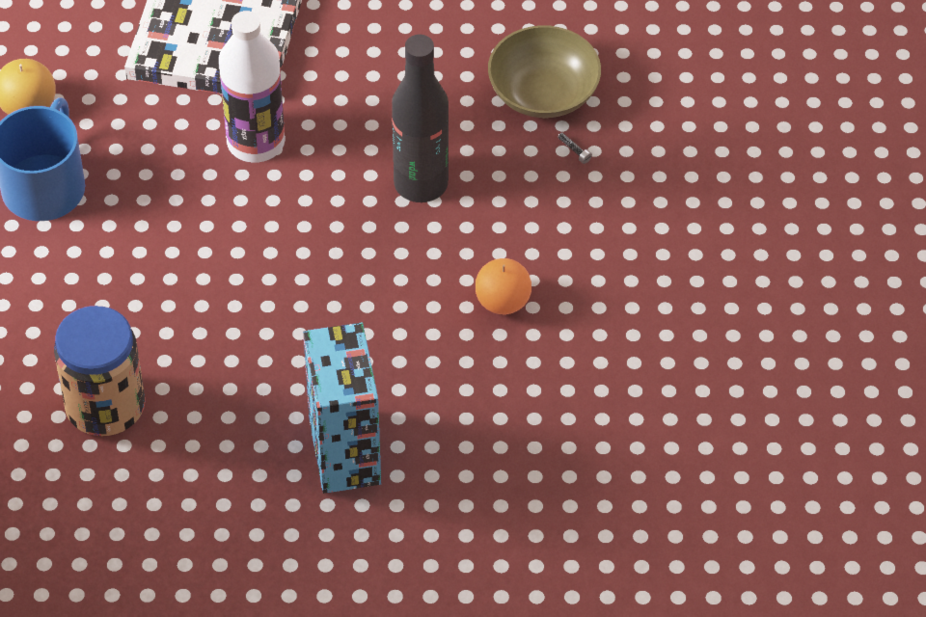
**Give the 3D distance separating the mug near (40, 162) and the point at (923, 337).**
About 0.98 m apart.

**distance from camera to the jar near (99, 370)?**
3.00 m or so.

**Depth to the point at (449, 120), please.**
The point at (449, 120) sits about 3.34 m away.

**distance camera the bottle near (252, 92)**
The camera is 3.20 m from the bottle near (252, 92).

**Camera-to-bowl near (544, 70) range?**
Roughly 3.37 m from the viewpoint.

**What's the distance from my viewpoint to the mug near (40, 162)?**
Close to 3.30 m.

